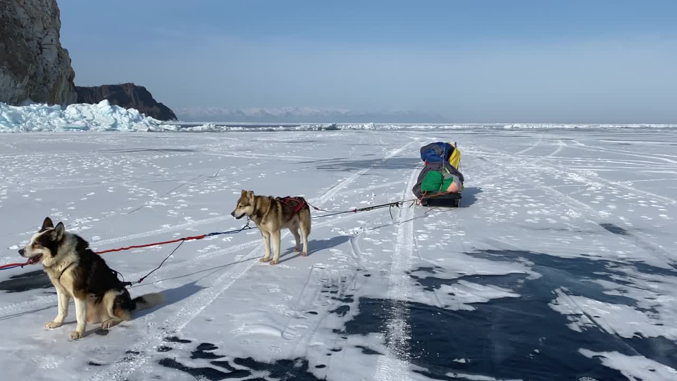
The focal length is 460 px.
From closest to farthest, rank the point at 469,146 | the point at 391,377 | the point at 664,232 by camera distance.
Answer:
1. the point at 391,377
2. the point at 664,232
3. the point at 469,146

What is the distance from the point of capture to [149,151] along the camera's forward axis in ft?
64.7

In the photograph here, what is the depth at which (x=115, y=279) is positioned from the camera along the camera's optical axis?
3.86m

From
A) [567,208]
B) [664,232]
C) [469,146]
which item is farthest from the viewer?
[469,146]

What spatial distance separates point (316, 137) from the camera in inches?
1385

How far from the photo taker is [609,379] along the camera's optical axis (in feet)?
10.5

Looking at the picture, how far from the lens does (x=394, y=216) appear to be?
341 inches

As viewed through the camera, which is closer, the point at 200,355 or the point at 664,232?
the point at 200,355

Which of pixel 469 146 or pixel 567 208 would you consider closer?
pixel 567 208

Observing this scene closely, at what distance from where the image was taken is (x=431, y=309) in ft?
14.4

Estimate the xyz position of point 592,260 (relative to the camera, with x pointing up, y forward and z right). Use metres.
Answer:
(-0.92, 5.97, 3.32)

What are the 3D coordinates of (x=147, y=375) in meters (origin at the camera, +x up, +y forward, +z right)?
(-1.28, 3.15, -1.32)

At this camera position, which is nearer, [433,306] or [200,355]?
[200,355]

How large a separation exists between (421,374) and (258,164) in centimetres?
1375

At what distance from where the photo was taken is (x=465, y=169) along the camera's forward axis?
16141mm

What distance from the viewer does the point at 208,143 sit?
26.4 meters

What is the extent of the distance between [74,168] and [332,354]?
1305 centimetres

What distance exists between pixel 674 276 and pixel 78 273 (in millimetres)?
6238

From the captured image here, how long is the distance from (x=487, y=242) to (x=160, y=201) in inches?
255

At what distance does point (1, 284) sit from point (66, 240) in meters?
2.07

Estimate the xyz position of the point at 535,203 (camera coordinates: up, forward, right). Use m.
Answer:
(-0.28, 9.87, 4.27)

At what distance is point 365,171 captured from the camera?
49.7 feet

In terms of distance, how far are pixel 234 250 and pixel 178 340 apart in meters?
2.74
